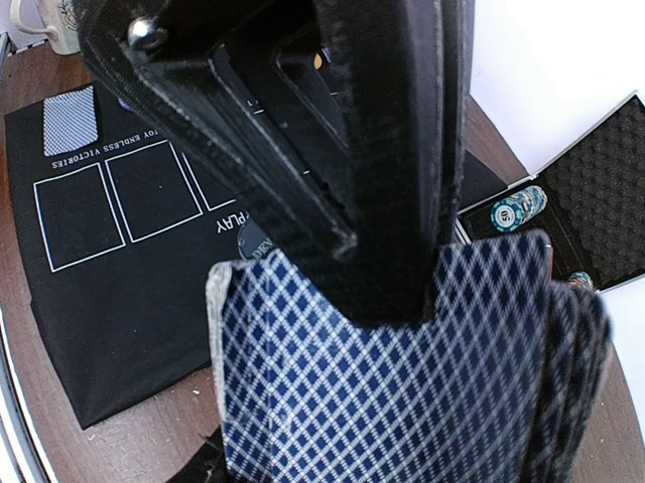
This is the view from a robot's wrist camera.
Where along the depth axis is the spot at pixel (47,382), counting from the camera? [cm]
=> 19.9
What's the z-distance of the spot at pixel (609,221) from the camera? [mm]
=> 350
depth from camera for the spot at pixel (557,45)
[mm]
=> 366
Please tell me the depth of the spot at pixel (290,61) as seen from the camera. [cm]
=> 7.2
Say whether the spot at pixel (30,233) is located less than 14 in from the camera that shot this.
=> Yes
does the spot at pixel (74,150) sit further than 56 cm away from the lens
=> No
